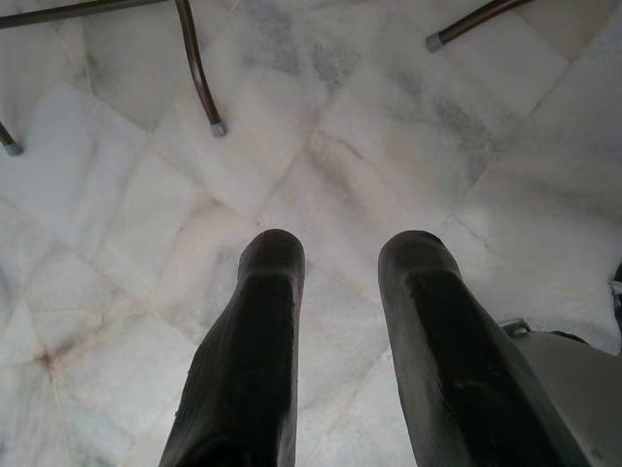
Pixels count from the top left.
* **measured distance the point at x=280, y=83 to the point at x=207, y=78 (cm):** 14.0
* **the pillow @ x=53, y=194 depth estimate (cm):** not in frame
